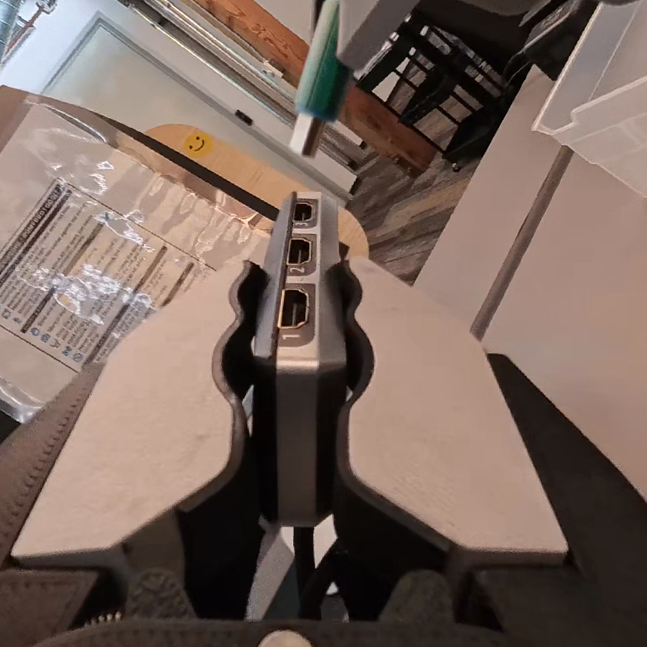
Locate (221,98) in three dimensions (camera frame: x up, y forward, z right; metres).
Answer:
(1.786, 4.008, -0.825)

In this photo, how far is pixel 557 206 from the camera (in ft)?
1.576

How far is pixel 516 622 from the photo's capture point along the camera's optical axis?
0.059 metres

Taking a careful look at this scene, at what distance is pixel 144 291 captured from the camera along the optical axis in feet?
1.376

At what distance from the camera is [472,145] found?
2.503 meters

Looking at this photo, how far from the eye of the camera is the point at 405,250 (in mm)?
2777

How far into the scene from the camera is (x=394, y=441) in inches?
3.13

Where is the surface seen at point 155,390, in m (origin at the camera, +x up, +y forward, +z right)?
(-0.011, 0.086, -0.028)

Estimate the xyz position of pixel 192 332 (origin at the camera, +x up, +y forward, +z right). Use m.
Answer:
(-0.002, 0.100, -0.026)

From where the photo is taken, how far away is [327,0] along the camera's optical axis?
117 mm

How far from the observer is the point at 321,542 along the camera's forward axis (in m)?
0.472

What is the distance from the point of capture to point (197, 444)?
0.253 feet
